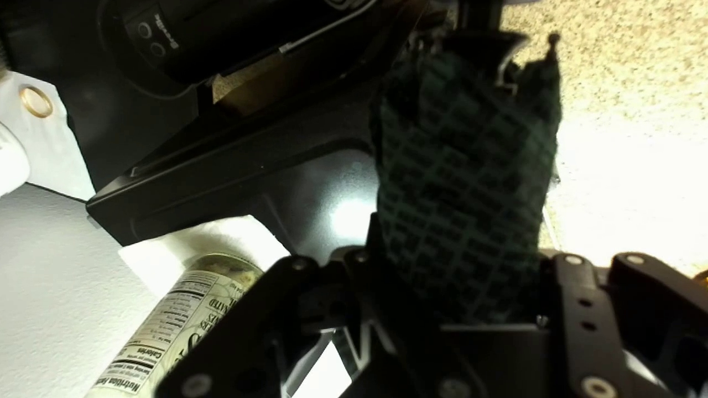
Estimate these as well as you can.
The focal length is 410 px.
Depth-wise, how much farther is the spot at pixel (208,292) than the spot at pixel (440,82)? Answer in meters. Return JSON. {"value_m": 0.204}
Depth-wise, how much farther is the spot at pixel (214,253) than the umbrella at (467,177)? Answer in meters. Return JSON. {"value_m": 0.240}
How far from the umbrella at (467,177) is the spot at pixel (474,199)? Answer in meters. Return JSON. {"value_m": 0.006}
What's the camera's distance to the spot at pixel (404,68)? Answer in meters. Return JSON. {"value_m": 0.108}
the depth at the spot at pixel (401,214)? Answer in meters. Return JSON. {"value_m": 0.110}
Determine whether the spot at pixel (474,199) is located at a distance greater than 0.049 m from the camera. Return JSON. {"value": true}
